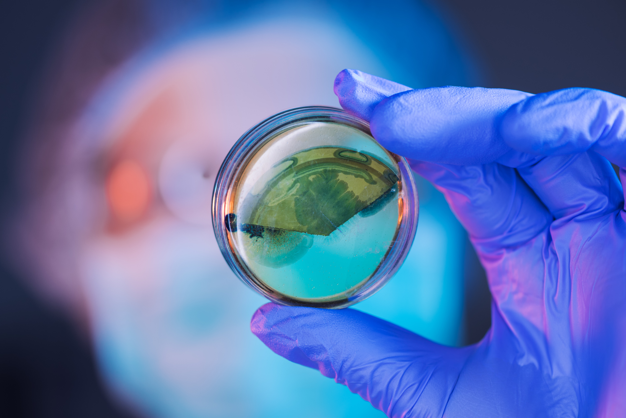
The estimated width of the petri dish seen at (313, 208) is two inches.
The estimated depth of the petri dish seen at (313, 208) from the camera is four inches.
